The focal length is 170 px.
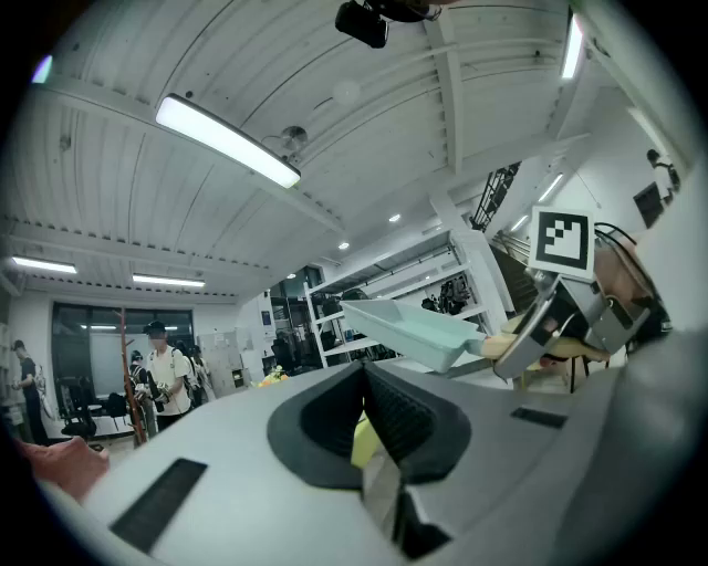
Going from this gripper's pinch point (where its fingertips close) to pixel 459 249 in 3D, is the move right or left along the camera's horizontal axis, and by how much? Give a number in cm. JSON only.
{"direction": "right", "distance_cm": 126.5}

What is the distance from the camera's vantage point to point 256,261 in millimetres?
2947

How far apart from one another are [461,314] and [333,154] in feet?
6.962

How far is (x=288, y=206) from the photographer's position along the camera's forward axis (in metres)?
1.979

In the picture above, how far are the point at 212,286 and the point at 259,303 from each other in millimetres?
1767

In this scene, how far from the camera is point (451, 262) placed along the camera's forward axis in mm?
6924

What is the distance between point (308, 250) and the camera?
10.023ft

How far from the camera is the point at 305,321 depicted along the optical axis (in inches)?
260.29

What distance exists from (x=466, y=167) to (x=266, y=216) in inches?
114.75

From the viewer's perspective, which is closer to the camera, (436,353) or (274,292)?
(436,353)

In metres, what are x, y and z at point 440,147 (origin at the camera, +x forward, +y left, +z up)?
(1.657, -1.071, 1.732)

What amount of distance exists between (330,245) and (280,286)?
4336mm

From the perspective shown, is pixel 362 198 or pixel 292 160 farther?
pixel 362 198

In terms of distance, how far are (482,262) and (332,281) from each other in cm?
184.7

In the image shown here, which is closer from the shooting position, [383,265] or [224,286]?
[383,265]

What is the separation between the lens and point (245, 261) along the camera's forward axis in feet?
9.170

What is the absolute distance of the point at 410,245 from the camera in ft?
5.636

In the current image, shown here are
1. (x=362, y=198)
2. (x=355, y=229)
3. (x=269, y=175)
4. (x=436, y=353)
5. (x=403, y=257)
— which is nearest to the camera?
(x=436, y=353)

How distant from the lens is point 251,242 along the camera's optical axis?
2377 mm

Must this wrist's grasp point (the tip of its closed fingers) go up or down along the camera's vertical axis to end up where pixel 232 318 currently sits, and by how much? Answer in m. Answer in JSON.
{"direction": "down", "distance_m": 0.961}

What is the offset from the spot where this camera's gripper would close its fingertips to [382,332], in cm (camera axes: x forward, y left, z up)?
(13.4, -3.0, -2.2)

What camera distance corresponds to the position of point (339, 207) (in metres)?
2.341

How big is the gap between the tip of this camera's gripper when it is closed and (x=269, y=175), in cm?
156.0

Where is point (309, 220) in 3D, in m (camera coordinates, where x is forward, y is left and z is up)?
(2.404, 0.733, 0.946)

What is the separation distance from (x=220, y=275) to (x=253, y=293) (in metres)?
1.052

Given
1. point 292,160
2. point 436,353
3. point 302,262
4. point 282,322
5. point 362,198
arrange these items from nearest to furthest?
point 436,353
point 292,160
point 362,198
point 302,262
point 282,322

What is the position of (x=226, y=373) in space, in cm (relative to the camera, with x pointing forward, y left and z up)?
(290.7, 295.0, -205.2)
